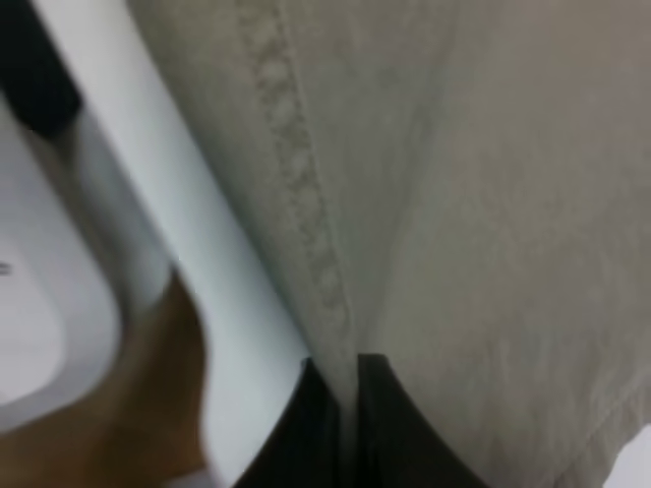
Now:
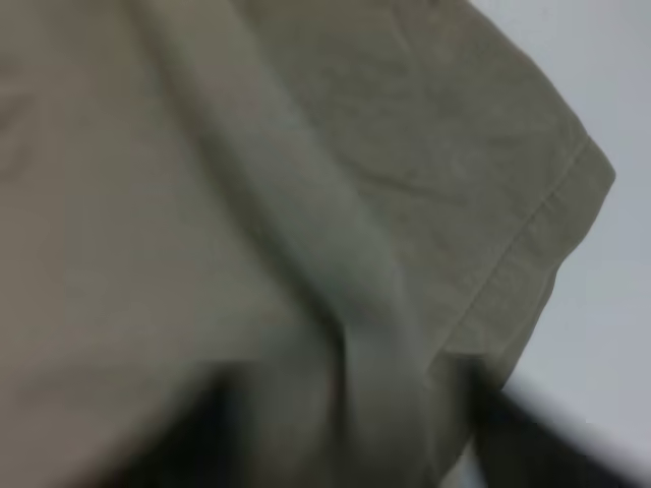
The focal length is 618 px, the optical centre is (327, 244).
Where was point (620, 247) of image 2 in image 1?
out of view
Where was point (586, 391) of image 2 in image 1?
out of view
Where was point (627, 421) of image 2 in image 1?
out of view
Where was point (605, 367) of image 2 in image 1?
out of view
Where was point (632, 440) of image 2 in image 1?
out of view
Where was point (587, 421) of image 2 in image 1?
out of view
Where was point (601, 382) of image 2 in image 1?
out of view
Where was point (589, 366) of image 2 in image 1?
out of view
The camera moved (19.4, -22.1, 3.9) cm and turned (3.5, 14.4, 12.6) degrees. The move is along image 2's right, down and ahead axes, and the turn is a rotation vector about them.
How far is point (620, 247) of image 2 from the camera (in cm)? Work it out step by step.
Match in image 1: out of view, so can't triangulate
Depth ≈ 26.1 cm
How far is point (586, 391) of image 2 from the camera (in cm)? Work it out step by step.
Match in image 1: out of view, so can't triangulate
Depth ≈ 26.9 cm
